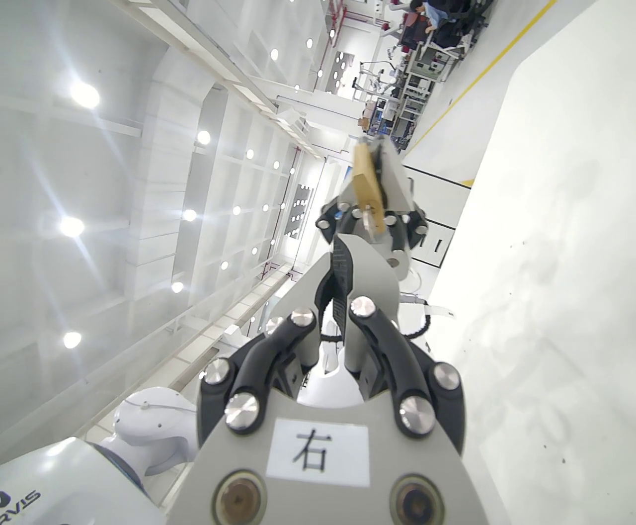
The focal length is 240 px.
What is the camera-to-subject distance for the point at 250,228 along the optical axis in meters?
6.705

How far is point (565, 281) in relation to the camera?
23.7 cm

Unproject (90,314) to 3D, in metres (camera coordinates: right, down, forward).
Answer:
(-3.449, 0.978, 3.426)

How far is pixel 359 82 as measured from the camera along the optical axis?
6389 millimetres

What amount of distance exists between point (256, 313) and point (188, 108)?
17.176 ft

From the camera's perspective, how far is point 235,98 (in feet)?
15.029

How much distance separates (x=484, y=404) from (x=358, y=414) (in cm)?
35.4

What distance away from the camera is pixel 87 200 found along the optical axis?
2.879 m

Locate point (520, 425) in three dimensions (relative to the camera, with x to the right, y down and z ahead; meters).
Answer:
(0.223, 0.190, 0.236)

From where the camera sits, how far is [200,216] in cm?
478.4

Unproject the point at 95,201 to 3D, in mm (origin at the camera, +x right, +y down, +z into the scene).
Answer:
(-2933, -659, 3001)

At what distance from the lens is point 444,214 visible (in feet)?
6.029

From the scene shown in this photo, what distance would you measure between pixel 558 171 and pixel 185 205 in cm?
514.5

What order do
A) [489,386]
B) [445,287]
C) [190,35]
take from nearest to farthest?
[489,386]
[445,287]
[190,35]

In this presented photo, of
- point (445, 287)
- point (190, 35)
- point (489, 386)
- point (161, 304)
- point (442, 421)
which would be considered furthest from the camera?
point (161, 304)

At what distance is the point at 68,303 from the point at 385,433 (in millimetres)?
4681

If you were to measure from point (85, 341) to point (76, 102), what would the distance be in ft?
10.898

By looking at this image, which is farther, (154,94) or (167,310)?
(167,310)

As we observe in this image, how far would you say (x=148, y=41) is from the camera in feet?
9.432

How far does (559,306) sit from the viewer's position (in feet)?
0.774

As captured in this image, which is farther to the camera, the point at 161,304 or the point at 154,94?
the point at 161,304

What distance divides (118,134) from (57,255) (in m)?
1.710
